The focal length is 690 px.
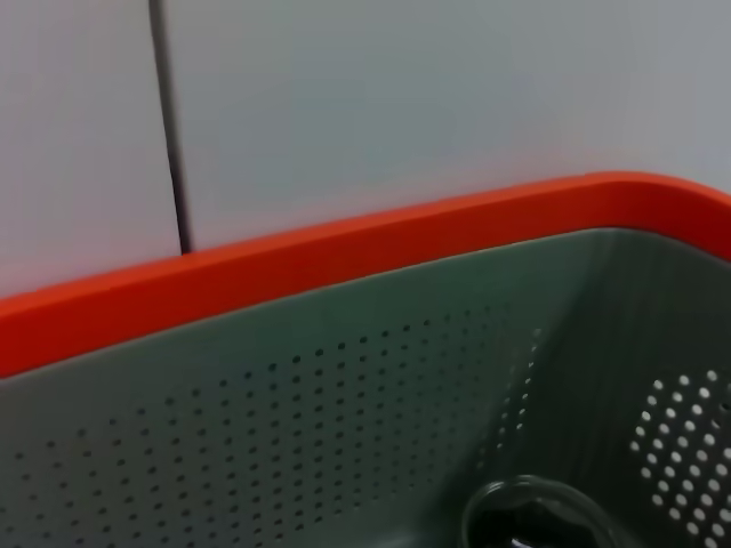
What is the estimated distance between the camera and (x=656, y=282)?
31.9 centimetres

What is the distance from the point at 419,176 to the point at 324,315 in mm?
68

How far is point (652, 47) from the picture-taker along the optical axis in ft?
0.997

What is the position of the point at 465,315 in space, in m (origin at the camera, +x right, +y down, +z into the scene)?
(0.048, 0.017, 0.313)

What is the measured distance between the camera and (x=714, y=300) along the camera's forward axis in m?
0.303

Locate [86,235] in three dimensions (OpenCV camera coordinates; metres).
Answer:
(-0.088, -0.014, 0.228)

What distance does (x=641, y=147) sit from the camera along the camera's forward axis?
0.335m

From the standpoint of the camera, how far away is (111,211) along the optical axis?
0.228 metres

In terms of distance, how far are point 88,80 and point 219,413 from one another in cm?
13.4

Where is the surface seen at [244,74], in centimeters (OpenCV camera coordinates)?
(-3.6, -6.6, 22.5)

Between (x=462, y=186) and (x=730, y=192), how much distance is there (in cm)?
19.1

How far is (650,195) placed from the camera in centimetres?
31.0

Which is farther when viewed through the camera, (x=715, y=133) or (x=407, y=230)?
(x=715, y=133)

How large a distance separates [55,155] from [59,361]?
67 mm

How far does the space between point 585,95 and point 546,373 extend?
0.460ft

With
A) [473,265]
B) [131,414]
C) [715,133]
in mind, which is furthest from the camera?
[715,133]

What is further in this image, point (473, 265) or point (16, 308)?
point (473, 265)

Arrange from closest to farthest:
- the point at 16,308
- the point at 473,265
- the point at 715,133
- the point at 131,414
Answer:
the point at 16,308 < the point at 131,414 < the point at 473,265 < the point at 715,133

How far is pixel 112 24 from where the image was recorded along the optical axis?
19.9 cm

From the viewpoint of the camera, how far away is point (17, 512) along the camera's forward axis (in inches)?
9.98

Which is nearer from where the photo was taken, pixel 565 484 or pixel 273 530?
pixel 273 530

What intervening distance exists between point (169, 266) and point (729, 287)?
22.9cm

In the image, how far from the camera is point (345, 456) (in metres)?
0.326
